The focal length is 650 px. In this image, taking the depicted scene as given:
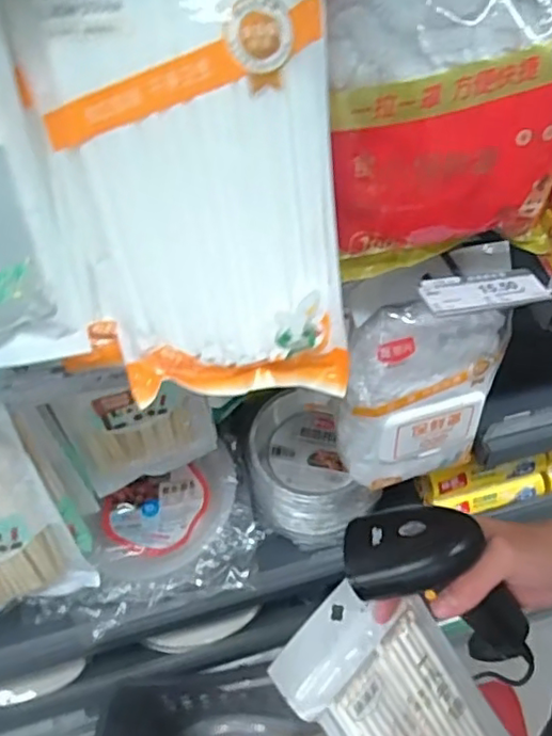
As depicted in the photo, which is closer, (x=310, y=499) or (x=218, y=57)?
(x=218, y=57)

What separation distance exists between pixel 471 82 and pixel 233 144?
147 mm

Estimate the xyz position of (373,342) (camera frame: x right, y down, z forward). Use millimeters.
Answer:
(92, -23, 585)

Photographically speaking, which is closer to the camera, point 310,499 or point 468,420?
point 468,420

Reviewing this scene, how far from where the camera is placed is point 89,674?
1019mm

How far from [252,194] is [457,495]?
0.66 meters

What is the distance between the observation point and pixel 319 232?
0.39m

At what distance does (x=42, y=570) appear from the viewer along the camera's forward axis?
0.69 metres

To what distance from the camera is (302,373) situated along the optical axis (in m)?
0.43

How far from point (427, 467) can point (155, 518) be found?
38.0cm

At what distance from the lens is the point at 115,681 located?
1.02 m

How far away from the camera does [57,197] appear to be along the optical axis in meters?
0.38

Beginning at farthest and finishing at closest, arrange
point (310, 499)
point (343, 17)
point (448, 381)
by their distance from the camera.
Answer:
point (310, 499)
point (448, 381)
point (343, 17)

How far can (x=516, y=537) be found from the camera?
42.8 cm

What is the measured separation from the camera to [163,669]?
1.04m

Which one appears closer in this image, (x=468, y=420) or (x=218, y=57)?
(x=218, y=57)

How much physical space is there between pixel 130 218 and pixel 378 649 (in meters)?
0.33

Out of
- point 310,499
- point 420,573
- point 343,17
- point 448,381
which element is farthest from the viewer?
point 310,499

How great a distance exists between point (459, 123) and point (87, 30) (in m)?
0.21

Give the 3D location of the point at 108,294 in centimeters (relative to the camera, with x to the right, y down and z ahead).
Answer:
(-10.1, -4.6, 41.8)

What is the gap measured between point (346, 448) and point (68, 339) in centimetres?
35.0

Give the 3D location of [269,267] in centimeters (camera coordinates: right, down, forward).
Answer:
(-0.1, -6.0, 38.9)

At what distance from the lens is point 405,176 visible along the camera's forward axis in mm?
408
